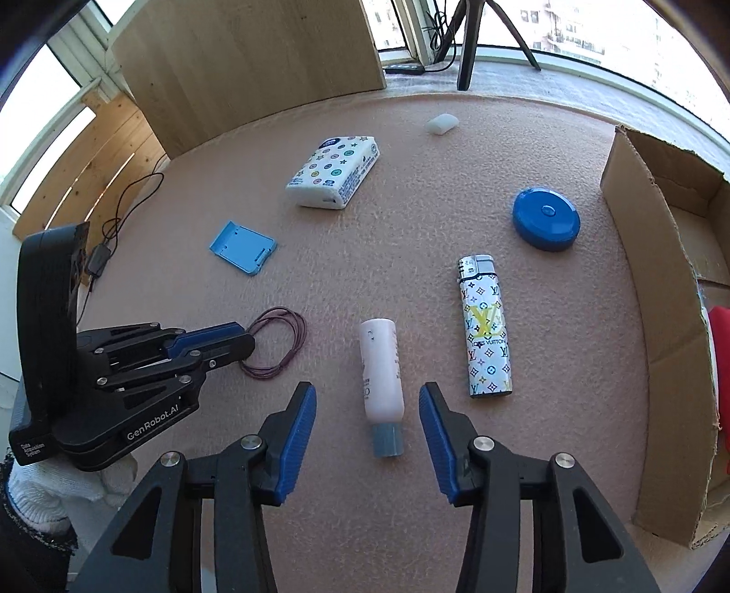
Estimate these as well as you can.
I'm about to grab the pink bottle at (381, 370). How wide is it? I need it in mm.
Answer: Something like 20 mm.
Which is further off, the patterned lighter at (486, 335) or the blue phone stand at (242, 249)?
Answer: The blue phone stand, it's more distant.
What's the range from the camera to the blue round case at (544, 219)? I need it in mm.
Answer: Approximately 149 mm.
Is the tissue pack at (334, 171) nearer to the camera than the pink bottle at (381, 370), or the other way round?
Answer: the pink bottle
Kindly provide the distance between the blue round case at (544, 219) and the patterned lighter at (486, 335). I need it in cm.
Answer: I get 9.1 cm.
